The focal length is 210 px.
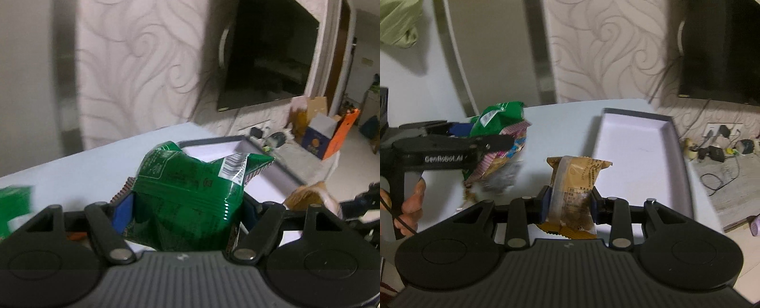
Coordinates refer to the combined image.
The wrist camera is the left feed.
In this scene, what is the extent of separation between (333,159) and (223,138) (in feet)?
4.542

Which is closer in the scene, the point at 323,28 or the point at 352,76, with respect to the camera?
the point at 323,28

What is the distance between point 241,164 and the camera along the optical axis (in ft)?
0.420

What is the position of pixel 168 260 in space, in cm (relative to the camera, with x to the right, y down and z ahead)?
(-0.6, 3.3, 5.9)

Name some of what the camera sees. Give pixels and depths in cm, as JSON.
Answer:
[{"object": "green snack bag", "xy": [189, 192], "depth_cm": 11.5}, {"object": "black TV", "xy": [266, 61], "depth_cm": 75.0}, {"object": "white table", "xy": [66, 174], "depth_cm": 33.1}, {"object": "pastry", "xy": [311, 197], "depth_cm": 16.7}]

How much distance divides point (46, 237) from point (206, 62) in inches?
27.64

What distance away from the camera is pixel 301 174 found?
1.068 metres

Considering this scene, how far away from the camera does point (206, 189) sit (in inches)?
4.45

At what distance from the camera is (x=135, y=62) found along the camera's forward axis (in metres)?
0.507

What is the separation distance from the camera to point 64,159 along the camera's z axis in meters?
0.365

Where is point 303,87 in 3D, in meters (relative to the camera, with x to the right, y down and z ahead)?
(0.749, -0.426, 1.188)

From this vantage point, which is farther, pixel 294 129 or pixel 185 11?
pixel 294 129

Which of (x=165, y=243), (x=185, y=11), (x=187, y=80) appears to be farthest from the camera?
(x=187, y=80)

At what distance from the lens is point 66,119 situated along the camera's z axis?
40.1 cm

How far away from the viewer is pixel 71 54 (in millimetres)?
337

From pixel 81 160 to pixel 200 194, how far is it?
13.37 inches

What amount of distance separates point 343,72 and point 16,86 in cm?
363.5

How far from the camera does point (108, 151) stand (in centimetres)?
41.5
